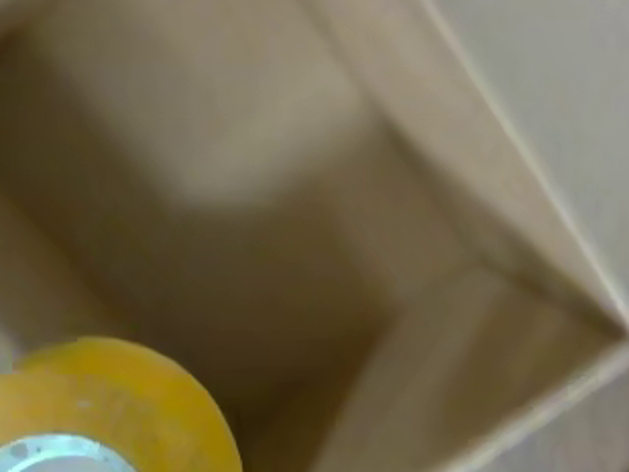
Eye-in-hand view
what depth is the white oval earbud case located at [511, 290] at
no white oval earbud case visible
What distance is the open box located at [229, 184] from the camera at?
about 26.3 cm
